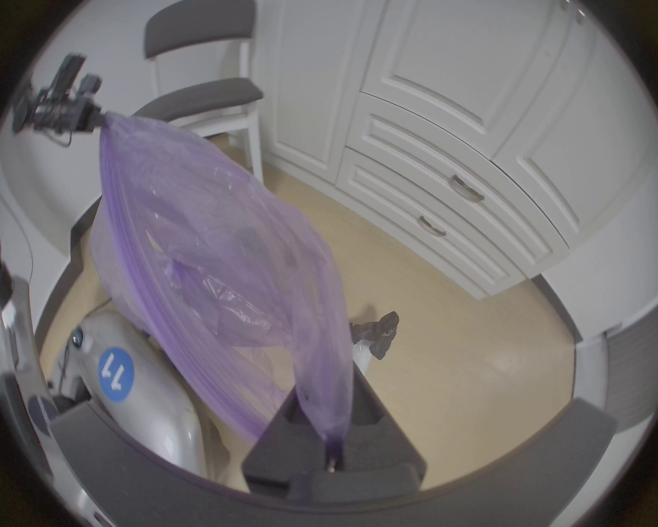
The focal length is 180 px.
1. Is the surface at (412, 347) in front of the surface at (442, 153), as seen from the camera?
1. No
2. Yes
1
2. From this vantage point, how far off is the surface at (339, 148)?
1. 259.3 centimeters
2. 25.6 centimeters
3. 119.8 centimeters
4. 55.3 centimeters
4
3. Out of the surface at (355, 141) and the surface at (414, 283), which is closer in?
1. the surface at (355, 141)
2. the surface at (414, 283)
1
4. distance from camera to the surface at (418, 356)?
1. 49.9 centimeters
2. 94.4 centimeters
1
5. In three-dimensional space, how far apart are the surface at (412, 347) and the surface at (442, 153)?
1. 13.1 centimeters
2. 58.1 centimeters
3. 27.5 centimeters
2
6. Please determine how far apart the surface at (339, 148) and the surface at (392, 252) are.
1. 162.0 centimeters
2. 84.1 centimeters
3. 312.2 centimeters
4. 43.6 centimeters
4
7. Could you estimate how far the surface at (392, 252) is from the camera?
1. 68.2 centimeters
2. 34.7 centimeters
1
